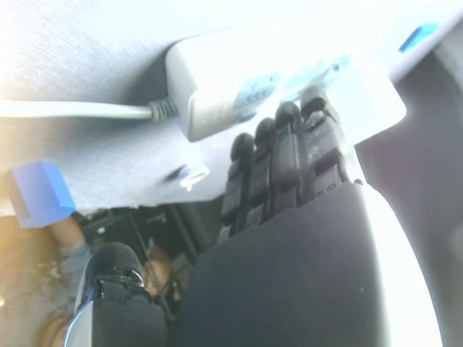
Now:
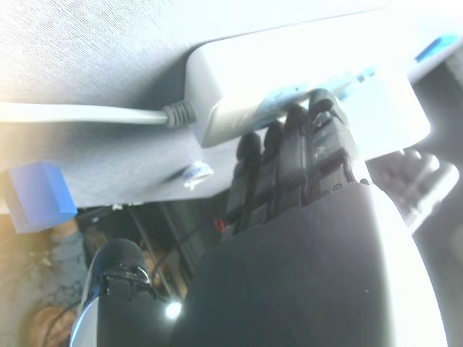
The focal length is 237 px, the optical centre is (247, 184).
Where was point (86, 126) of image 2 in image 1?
[79, 125]
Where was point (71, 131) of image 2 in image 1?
[67, 130]
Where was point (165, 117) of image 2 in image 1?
[149, 112]
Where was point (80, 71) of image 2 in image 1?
[69, 72]
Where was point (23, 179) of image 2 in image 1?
[25, 177]
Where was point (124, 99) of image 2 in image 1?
[112, 97]
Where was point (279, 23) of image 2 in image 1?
[249, 19]
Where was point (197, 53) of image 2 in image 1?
[173, 51]
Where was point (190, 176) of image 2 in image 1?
[186, 176]
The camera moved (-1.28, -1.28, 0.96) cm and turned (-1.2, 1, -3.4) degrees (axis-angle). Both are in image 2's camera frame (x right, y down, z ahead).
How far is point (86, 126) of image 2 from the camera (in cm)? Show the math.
In image 1: (79, 125)
Lens distortion: small
Corrected for the turn = (79, 125) rotated by (1.2, -1, 3.4) degrees = (76, 109)
Disparity in y = 109 - 126 = -17 px
Pixels from centre = 109 - 184 = -75 px
Depth = (focal length × move down - pixels from centre × move ahead) / disparity = (237 × (-1.28) - (-75) × 0.96) / (-17) = (-303.36 - (-72)) / (-17) = -231.36 / (-17) = 13.6 cm
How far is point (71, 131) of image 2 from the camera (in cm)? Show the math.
In image 1: (67, 130)
Lens distortion: small
Corrected for the turn = (67, 130) rotated by (1.2, -1, 3.4) degrees = (63, 113)
Disparity in y = 113 - 131 = -18 px
Pixels from centre = 113 - 184 = -71 px
Depth = (focal length × move down - pixels from centre × move ahead) / disparity = (237 × (-1.28) - (-71) × 0.96) / (-18) = (-303.36 - (-68.16)) / (-18) = -235.2 / (-18) = 13.1 cm
